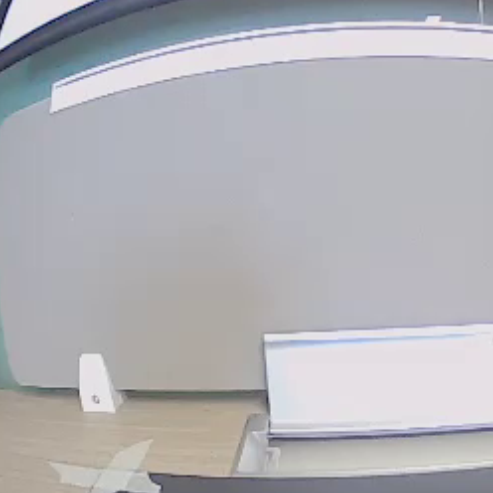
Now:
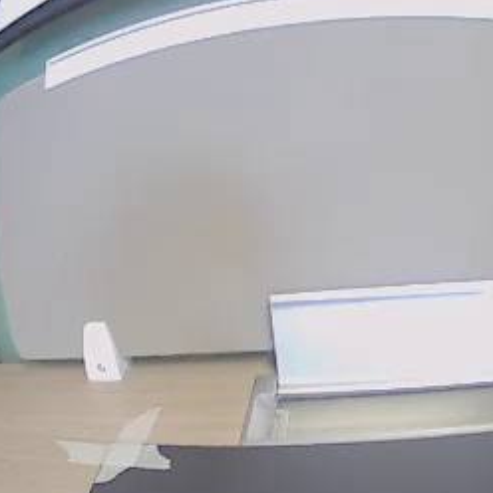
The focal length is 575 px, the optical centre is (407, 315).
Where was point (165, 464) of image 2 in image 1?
[156, 490]
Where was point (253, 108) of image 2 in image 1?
[252, 146]
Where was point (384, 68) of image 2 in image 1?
[380, 109]
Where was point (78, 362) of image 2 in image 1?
[73, 392]
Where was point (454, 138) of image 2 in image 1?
[447, 180]
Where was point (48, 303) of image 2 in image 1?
[45, 329]
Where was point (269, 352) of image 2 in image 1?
[262, 392]
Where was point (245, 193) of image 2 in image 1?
[242, 231]
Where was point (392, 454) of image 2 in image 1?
[382, 487]
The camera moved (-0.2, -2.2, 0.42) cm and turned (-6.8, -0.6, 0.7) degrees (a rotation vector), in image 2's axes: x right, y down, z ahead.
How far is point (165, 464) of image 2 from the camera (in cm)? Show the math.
Match in image 1: (156, 490)
Lens distortion: too large to triangulate
Depth by eye: about 36.3 cm
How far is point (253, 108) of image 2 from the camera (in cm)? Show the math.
Match in image 1: (252, 146)
Lens distortion: too large to triangulate
Depth by eye: about 41.4 cm
